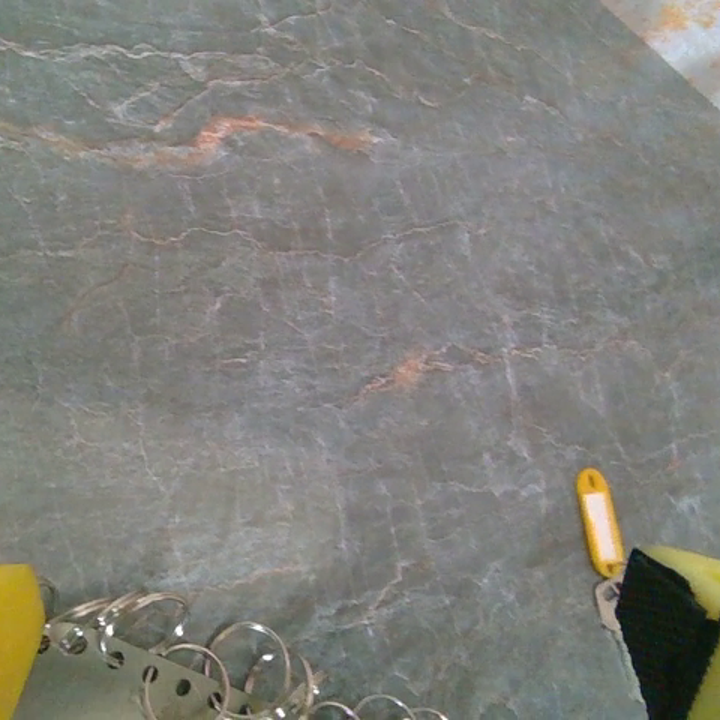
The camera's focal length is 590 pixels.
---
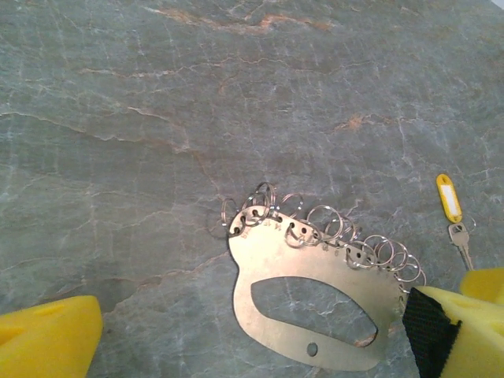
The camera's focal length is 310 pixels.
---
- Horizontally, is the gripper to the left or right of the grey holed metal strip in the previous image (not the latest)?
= right
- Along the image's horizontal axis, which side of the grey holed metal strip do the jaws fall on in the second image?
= left
